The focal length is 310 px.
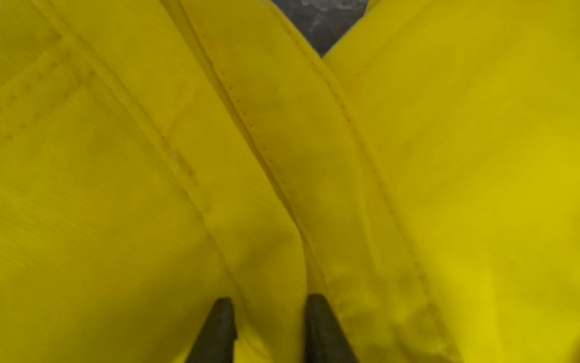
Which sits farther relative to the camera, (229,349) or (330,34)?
(330,34)

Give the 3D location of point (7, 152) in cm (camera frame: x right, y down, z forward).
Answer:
(-7.7, -0.7, 7.8)

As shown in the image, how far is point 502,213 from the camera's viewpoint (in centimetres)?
11.8

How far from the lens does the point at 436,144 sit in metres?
0.11

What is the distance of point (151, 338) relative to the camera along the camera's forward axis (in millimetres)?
95

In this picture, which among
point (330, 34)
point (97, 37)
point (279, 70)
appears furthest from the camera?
point (330, 34)

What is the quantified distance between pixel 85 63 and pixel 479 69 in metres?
0.13

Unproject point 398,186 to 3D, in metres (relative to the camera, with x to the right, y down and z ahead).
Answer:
(0.037, 0.001, 0.115)

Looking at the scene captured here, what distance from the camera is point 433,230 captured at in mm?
117

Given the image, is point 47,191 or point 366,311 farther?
point 366,311

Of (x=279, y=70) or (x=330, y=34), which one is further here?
(x=330, y=34)

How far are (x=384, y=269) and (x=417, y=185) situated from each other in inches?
1.18

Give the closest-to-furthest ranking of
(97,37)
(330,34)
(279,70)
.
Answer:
(97,37) → (279,70) → (330,34)

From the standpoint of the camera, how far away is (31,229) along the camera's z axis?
0.08 meters

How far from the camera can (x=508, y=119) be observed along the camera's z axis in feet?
0.37

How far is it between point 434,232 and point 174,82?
0.323 feet

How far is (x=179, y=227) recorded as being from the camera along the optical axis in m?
0.09

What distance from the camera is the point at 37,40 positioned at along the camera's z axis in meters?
0.07

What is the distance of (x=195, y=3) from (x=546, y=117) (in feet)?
0.40

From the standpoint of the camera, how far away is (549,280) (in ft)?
0.41

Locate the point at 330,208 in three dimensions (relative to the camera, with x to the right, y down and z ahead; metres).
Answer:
(0.012, 0.007, 0.102)

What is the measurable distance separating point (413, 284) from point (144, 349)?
3.33 inches

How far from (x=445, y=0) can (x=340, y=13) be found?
0.04 m
